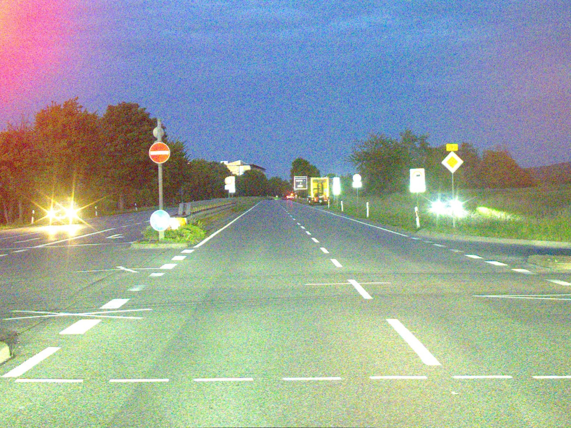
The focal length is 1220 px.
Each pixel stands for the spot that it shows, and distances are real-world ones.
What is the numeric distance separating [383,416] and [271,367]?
245 centimetres

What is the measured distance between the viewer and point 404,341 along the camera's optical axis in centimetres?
1271

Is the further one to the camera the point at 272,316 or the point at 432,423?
the point at 272,316

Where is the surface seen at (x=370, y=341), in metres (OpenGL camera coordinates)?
(0.89, -1.31, -12.68)

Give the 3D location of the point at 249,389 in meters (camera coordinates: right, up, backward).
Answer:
(-0.28, -1.36, -9.54)

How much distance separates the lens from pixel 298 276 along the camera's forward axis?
74.4 ft

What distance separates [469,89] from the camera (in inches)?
1799

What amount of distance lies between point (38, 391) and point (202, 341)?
342 centimetres

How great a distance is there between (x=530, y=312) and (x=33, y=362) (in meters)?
7.46

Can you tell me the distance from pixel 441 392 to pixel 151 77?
86.7 ft

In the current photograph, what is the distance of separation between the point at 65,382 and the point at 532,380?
3814 mm

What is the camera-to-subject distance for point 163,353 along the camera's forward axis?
38.5 ft

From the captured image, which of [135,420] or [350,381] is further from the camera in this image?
[350,381]

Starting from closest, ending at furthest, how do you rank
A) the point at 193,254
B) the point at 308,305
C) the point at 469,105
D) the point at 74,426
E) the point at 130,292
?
the point at 74,426 → the point at 308,305 → the point at 130,292 → the point at 193,254 → the point at 469,105

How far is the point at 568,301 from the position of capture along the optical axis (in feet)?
58.4

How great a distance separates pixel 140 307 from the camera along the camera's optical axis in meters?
16.5

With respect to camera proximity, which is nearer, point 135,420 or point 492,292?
point 135,420

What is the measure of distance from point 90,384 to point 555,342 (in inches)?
207

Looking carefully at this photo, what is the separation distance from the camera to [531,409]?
8.70m

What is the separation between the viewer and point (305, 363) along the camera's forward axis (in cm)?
1110

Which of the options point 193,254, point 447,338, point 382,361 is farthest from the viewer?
point 193,254

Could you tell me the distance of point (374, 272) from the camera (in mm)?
24055

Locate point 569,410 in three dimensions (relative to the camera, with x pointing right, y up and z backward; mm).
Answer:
(2006, -1382, -8666)
